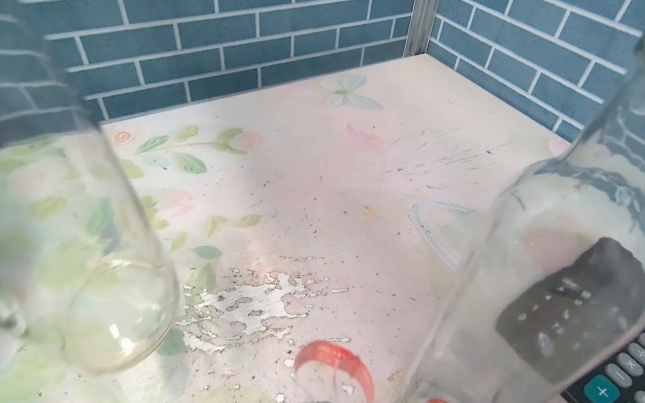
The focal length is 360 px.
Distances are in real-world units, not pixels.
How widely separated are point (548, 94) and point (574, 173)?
554 mm

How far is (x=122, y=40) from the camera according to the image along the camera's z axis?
0.490 m

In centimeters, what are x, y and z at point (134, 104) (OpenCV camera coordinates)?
(-28.9, -13.8, 54.7)

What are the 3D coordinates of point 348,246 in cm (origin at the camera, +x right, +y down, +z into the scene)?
(2.7, 4.4, 37.4)

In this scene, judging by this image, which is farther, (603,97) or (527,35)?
(527,35)

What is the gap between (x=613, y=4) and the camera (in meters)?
0.490

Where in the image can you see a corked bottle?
(566, 269)

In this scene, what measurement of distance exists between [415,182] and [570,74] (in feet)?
1.012

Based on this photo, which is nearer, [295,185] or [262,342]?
[262,342]

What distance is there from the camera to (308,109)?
552 mm

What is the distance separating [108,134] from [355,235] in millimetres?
345

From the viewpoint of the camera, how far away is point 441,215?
16.43 inches

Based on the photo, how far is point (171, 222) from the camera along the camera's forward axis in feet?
1.220

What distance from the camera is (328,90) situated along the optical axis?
0.598 meters

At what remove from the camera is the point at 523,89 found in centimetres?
62.0

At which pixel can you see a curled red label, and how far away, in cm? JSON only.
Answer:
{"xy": [335, 363], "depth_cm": 28.7}

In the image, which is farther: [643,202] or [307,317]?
[307,317]

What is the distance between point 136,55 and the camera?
1.674 feet

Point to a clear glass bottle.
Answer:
[98,269]

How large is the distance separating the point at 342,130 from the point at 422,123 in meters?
0.125
